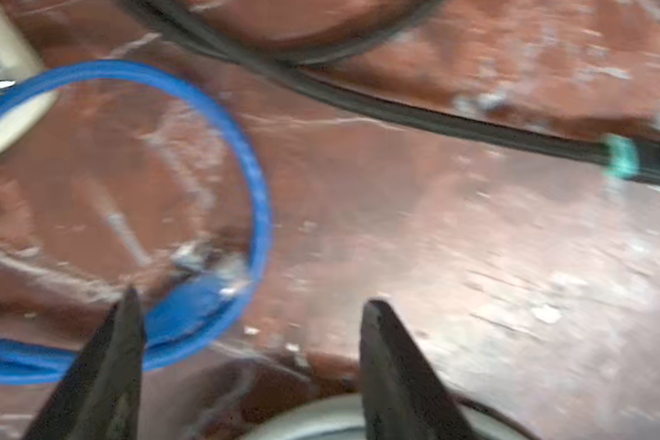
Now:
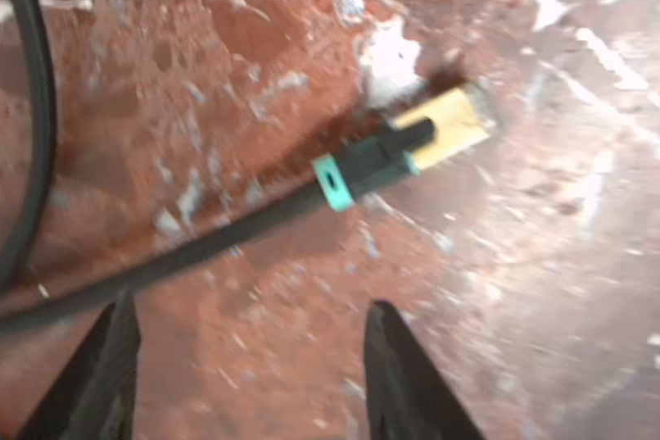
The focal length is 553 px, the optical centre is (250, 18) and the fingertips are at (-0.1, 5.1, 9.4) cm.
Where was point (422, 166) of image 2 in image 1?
out of view
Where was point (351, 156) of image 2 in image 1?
[645, 146]
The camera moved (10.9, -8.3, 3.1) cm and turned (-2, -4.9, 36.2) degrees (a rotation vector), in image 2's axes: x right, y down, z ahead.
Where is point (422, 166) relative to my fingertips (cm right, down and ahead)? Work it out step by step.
In image 1: out of view, so can't triangulate
Estimated depth ≈ 12.9 cm
Right of the camera ≈ 4.0 cm
Down from the camera ≈ 3.2 cm
Offset = (right, down, depth) - fingertips = (4.0, 3.2, 12.9) - (-0.1, 5.1, 9.4) = (4.1, -1.9, 3.5) cm
If I closed now, would that point be between the fingertips? no
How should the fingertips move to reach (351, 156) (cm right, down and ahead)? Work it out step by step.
In image 1: (645, 146)
Lens distortion: small
Corrected for the turn = (645, 146) rotated by (2, 4.9, -36.2) degrees = (712, -155)
Disparity in x = 712 - 351 = 361 px
Pixels from centre = 712 - 250 = 462 px
Depth = (focal length · move right - pixels from centre · move ahead) / disparity = (553 · 10.9 - 462 · 3.1) / 361 = (6027.7 - 1432.2) / 361 = 4595.5 / 361 = 12.7 cm
Right of the camera ≈ 2.3 cm
Down from the camera ≈ 3.0 cm
Offset = (right, down, depth) - fingertips = (2.3, 3.0, 12.7) - (-0.1, 5.1, 9.4) = (2.4, -2.1, 3.3) cm
If I closed now, would that point be between the fingertips? no
